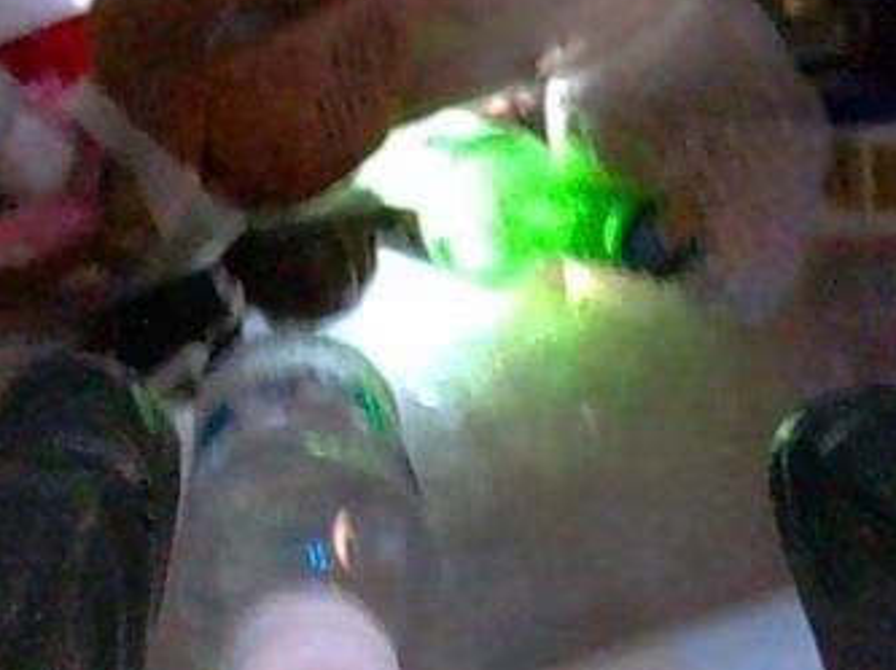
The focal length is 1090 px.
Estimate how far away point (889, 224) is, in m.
0.437
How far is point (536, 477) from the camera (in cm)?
29.8
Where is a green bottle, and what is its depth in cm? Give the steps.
Location: (504, 205)
Opposite edges: (505, 282), (547, 148)
Size in pixels = √((547 - 505)² + (282 - 148)²) = 140 px
Actual size ≈ 5.6 cm
Distance = focal length × actual size / size in pixels = 1090 × 5.6 / 140 = 43.6 cm
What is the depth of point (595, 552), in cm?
26.0
